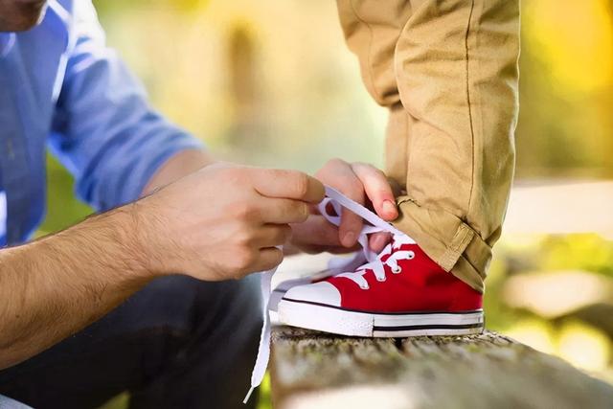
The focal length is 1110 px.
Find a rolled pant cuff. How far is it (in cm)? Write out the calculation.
Position in the image: (445, 240)
Opposite edges: (397, 200), (485, 273)
Apparent size = √((485 − 397)² + (273 − 200)²) = 114 px
Real size ≈ 9.7 cm
Distance = focal length × real size / apparent size = 1110 × 9.7 / 114 = 94.4 cm
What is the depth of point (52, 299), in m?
0.90
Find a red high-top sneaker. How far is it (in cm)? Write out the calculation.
Position in the image: (387, 299)
Opposite edges: (280, 303), (481, 295)
Apparent size = √((481 − 280)² + (303 − 295)²) = 201 px
Real size ≈ 17.0 cm
Distance = focal length × real size / apparent size = 1110 × 17.0 / 201 = 93.9 cm
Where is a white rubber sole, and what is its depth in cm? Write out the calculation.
Position in the image: (377, 321)
Opposite edges: (278, 315), (483, 327)
Apparent size = √((483 − 278)² + (327 − 315)²) = 205 px
Real size ≈ 17.1 cm
Distance = focal length × real size / apparent size = 1110 × 17.1 / 205 = 92.6 cm
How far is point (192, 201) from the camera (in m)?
0.89
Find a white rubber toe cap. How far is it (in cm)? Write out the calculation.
Position in the image: (316, 293)
Opposite edges: (286, 292), (340, 295)
Apparent size = √((340 − 286)² + (295 − 292)²) = 54 px
Real size ≈ 4.5 cm
Distance = focal length × real size / apparent size = 1110 × 4.5 / 54 = 92.5 cm
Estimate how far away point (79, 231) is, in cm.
93.9
